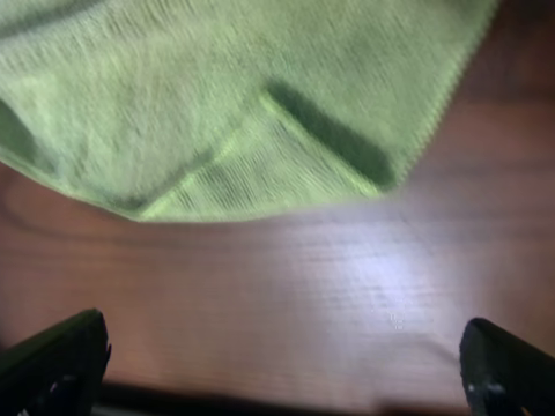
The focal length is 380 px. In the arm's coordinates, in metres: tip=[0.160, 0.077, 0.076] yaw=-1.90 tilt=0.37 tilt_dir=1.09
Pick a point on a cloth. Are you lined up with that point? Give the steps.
Cloth: pixel (191, 110)
Where the gripper would land: (354, 215)
Gap right in the image ~ -0.085 m
Gap up in the image ~ 0.044 m
Image right, in the arm's axes = (cos(yaw), sin(yaw)) = (cos(-1.90), sin(-1.90)) = (-0.323, -0.946)
Image up, in the arm's axes = (-sin(yaw), cos(yaw)) = (0.946, -0.323)
Move = gap right * image right + gap up * image up = -0.085 * (-0.323, -0.946) + 0.044 * (0.946, -0.323) = (0.069, 0.066) m
Goal = tip + move = (0.160, 0.077) + (0.069, 0.066) = (0.229, 0.143) m
Distance to move = sqrt(0.069**2 + 0.066**2) = 0.095 m
Lined up (within 0.02 m)? 0.095 >= 0.02, so no
